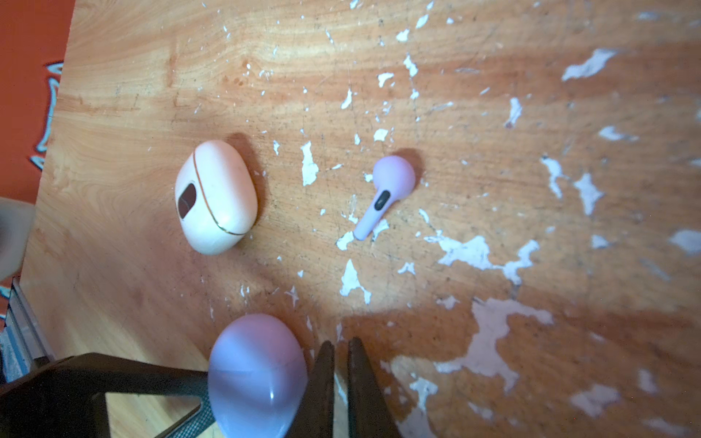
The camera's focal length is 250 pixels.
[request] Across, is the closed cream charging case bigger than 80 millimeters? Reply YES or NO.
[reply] NO
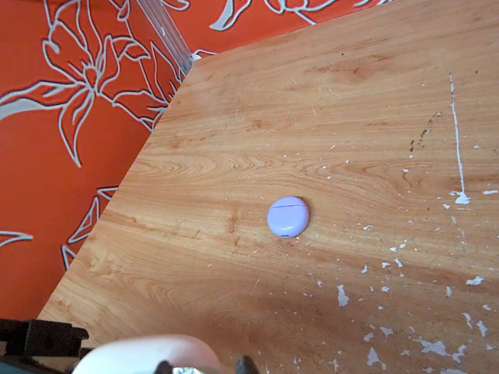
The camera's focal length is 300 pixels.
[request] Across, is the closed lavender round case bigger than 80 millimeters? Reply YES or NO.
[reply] NO
